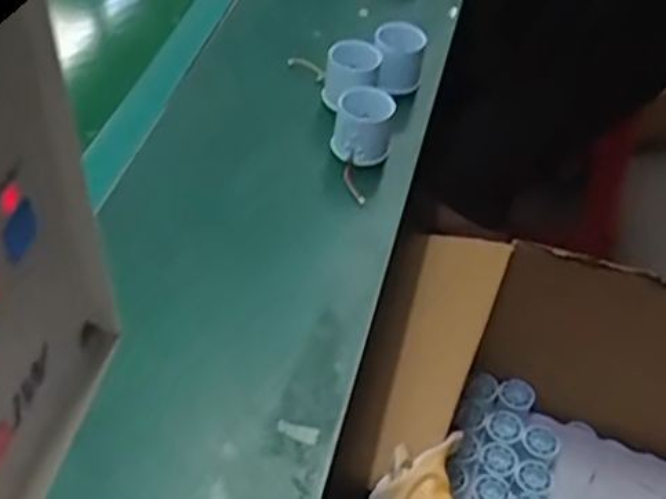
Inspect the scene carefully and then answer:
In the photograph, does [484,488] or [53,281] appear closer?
[53,281]

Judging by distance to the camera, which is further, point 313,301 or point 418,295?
point 418,295

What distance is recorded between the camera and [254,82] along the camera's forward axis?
0.85m

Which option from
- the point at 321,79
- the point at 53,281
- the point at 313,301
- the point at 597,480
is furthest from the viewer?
the point at 597,480

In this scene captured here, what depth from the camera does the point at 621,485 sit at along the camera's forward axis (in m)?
1.33

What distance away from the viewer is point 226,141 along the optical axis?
2.550 feet

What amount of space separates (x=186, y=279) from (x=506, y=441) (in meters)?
0.83

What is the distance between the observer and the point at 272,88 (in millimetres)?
860

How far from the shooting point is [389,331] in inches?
45.17

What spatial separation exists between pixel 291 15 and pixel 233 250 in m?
0.38

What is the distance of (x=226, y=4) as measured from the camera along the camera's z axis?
0.94m

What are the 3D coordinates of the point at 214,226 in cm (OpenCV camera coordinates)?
(-9.9, -1.9, 69.1)

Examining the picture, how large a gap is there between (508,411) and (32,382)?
125.7cm

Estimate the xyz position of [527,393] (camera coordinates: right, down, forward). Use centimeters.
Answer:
(33.0, 24.5, 140.9)

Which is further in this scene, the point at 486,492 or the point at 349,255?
the point at 486,492

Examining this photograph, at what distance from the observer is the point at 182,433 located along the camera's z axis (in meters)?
0.57

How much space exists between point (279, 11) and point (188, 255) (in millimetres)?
405

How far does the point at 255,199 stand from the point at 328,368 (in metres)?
0.18

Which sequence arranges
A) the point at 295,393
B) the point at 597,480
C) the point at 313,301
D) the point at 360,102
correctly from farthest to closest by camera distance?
the point at 597,480, the point at 360,102, the point at 313,301, the point at 295,393

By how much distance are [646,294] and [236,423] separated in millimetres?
841

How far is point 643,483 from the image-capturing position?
133.8 centimetres

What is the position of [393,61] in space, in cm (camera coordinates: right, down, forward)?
(6.3, -19.4, 85.8)

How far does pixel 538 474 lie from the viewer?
4.214 ft
